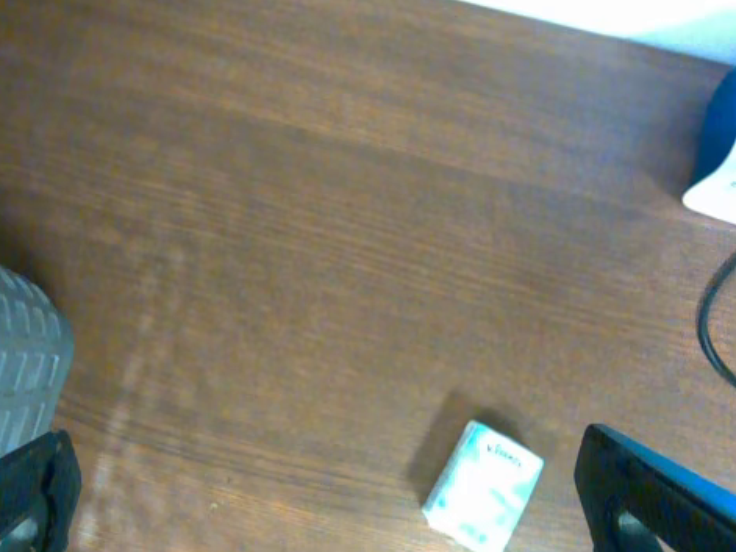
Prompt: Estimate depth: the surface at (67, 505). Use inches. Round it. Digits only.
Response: 4

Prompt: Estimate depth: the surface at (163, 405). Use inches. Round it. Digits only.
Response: 14

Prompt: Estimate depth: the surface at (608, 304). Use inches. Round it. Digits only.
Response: 16

